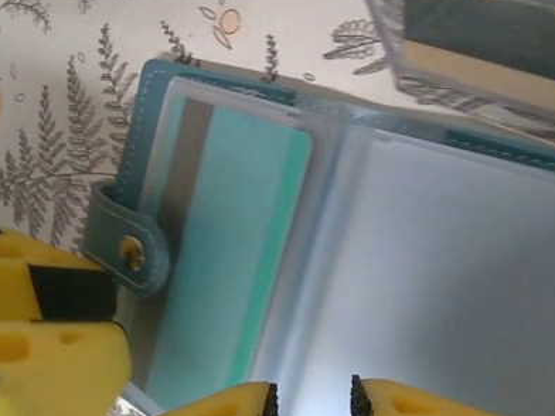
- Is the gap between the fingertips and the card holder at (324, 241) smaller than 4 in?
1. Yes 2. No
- 1
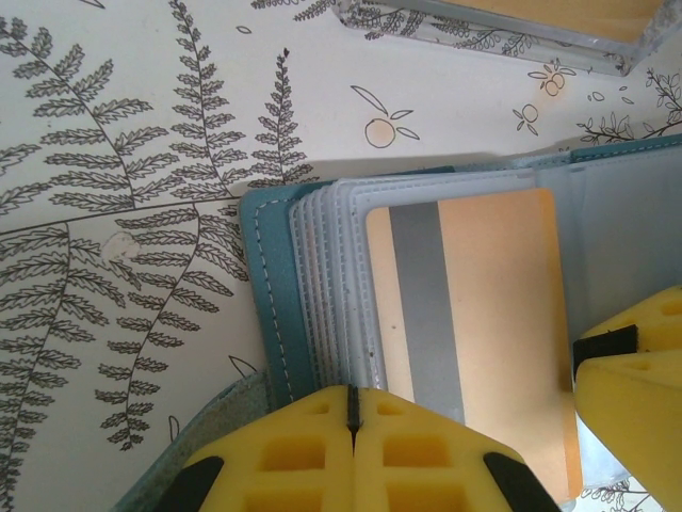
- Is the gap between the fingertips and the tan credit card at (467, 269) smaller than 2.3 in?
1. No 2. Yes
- 2
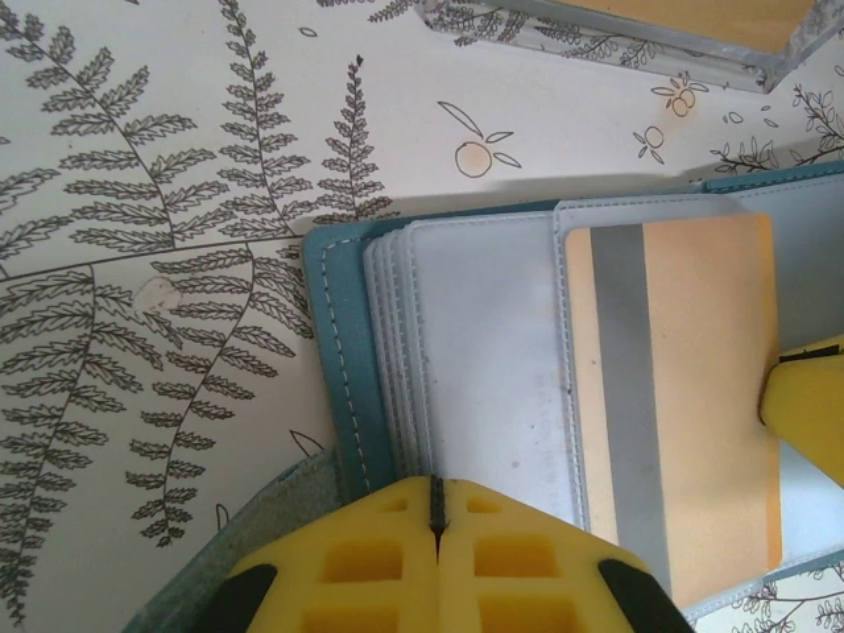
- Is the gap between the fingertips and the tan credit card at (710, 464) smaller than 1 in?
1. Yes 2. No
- 2
